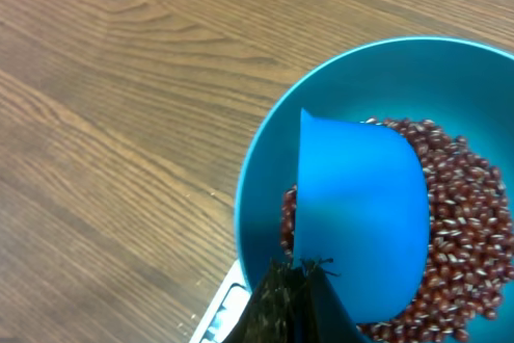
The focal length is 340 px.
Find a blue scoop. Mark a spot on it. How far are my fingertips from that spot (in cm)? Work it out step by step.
Where the fingertips would meet: pixel (302, 281), depth ≈ 9.5 cm
Blue scoop: pixel (362, 201), depth ≈ 10.6 cm
Forward = object depth − fingertip depth = 10.6 − 9.5 = 1.1 cm
Right of the fingertips ≈ 1.9 cm
Down from the fingertips ≈ -2.1 cm
Distance = √(forward² + right² + down²) = √(1.1² + 1.9² + (-2.1)²) = 3.0 cm
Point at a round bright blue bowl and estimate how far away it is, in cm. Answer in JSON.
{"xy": [448, 80], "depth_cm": 18.0}
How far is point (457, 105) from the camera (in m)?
0.19
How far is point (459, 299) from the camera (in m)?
0.17
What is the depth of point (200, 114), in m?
0.28
